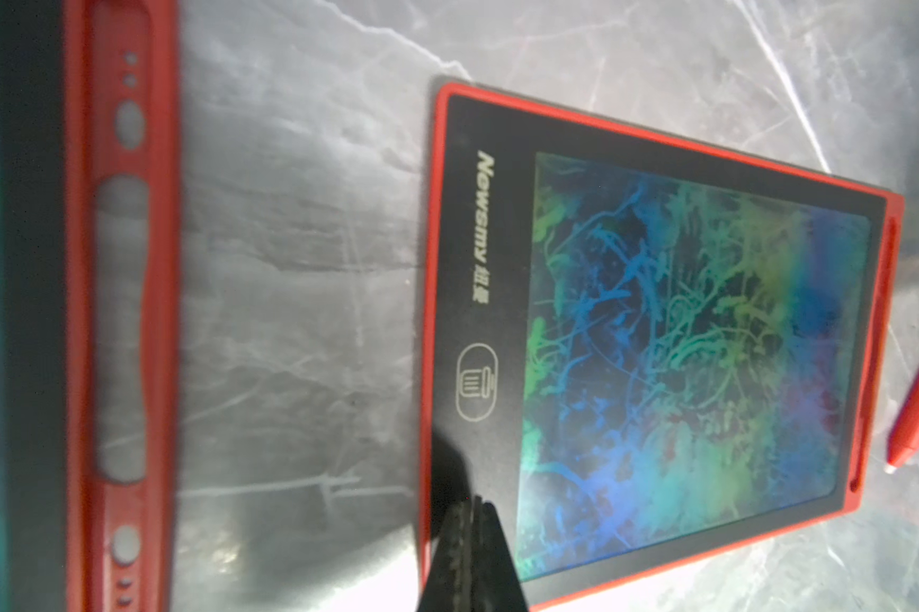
Input: Give an estimate of the overall length of the printed circular button symbol. [meters] A rough figure will do. Tell me briefly.
Output: At its longest, the printed circular button symbol measures roughly 0.02 meters.
Input: Quick check: width of the printed circular button symbol in meters? A rough figure will do. Tell me briefly.
Output: The span of the printed circular button symbol from edge to edge is 0.01 meters.
Input: Depth estimate for the printed circular button symbol, please. [meters] A rough figure will do. Tell me briefly.
Output: The printed circular button symbol lies at roughly 0.10 meters from the camera.
